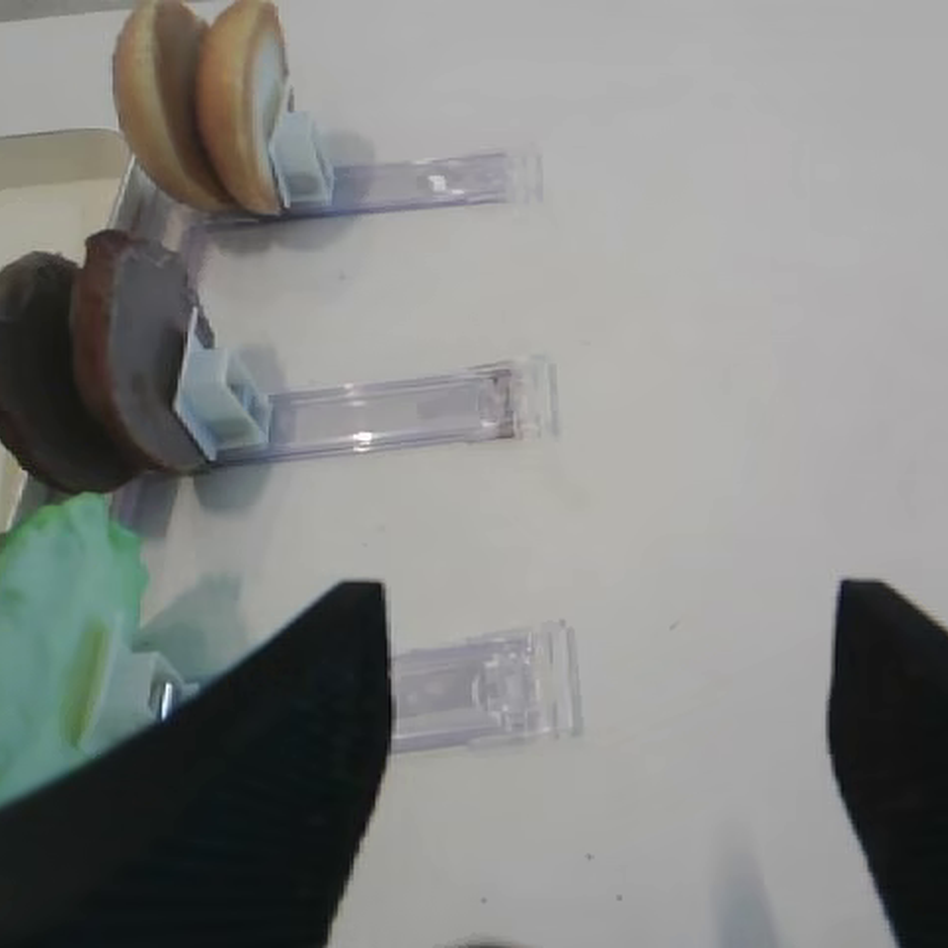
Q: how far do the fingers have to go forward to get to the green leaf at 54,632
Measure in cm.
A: ~12.8 centimetres
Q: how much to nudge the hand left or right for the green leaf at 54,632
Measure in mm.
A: left 154 millimetres
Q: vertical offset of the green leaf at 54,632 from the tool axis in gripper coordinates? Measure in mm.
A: down 80 millimetres
